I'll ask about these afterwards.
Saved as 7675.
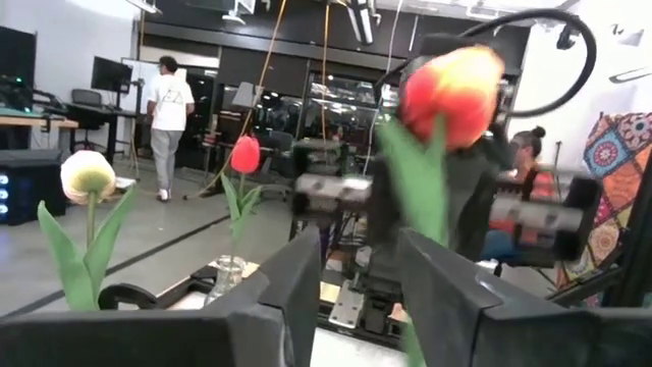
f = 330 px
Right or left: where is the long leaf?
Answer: left
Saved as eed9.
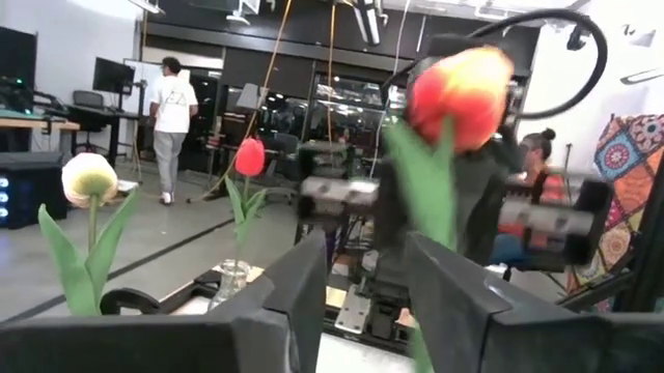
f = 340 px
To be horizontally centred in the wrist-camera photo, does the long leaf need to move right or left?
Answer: right
